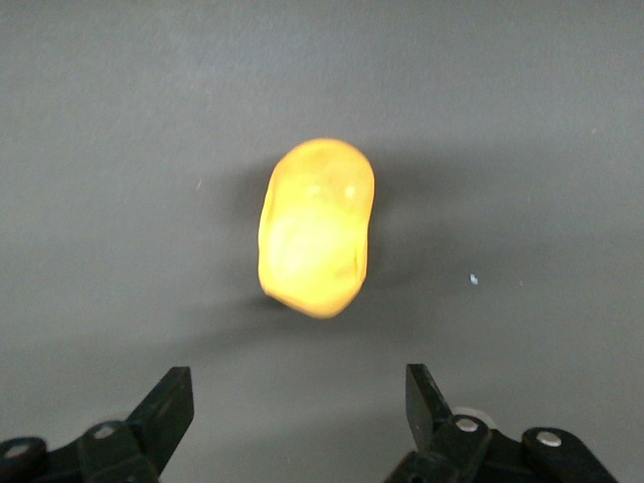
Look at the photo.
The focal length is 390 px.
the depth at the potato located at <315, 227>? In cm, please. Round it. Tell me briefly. From where the picture was taken, the potato located at <315, 227> is about 19 centimeters away.
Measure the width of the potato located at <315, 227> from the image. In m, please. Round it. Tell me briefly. The potato located at <315, 227> is approximately 0.05 meters in width.
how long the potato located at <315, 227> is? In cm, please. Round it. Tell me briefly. The span of the potato located at <315, 227> along its longest direction is 9 centimeters.
